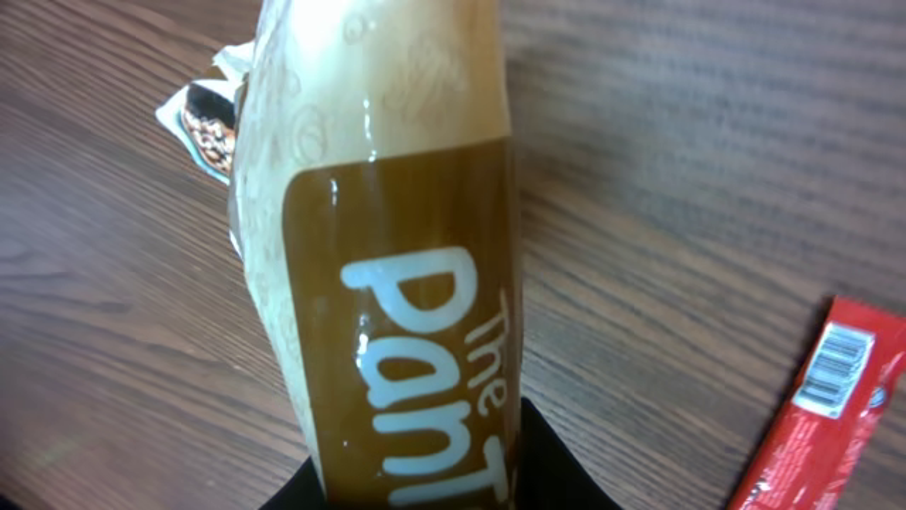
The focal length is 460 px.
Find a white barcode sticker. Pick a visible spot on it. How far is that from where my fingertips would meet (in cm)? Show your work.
Where the fingertips would meet: pixel (447, 421), depth: about 9.5 cm
White barcode sticker: pixel (838, 363), depth: about 16.3 cm
Ahead = object depth - fingertip depth = 16.3 - 9.5 = 6.8 cm
Right of the fingertips: about 14.0 cm
Down from the fingertips: about 0.5 cm
Total distance = sqrt(ahead^2 + right^2 + down^2) = sqrt(6.8^2 + 14.0^2 + 0.5^2) = 15.6 cm
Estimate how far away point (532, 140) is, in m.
0.19
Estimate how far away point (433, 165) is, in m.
0.06
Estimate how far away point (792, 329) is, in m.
0.17
